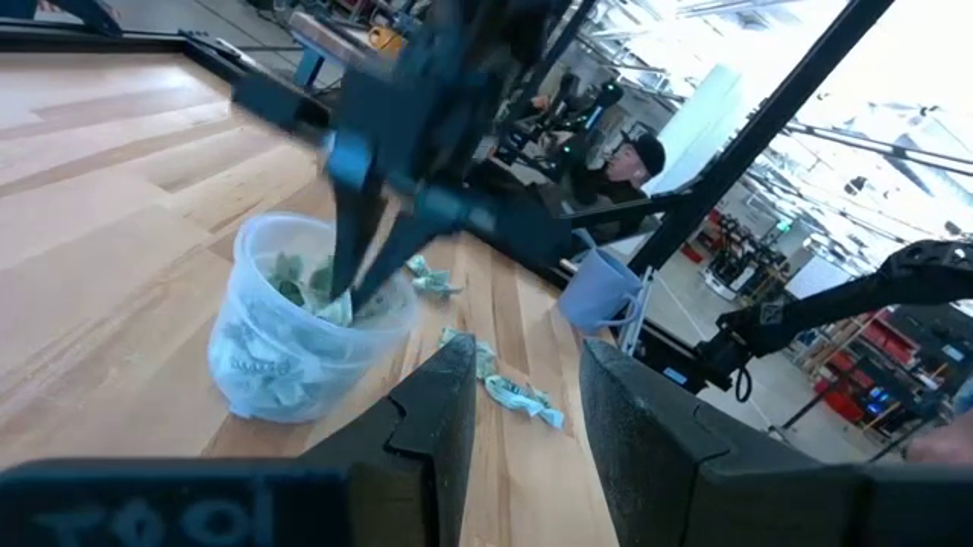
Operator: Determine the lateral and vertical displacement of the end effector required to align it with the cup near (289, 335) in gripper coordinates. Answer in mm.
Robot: Left by 110 millimeters, down by 54 millimeters
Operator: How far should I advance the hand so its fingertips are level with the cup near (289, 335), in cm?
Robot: 12.4 centimeters
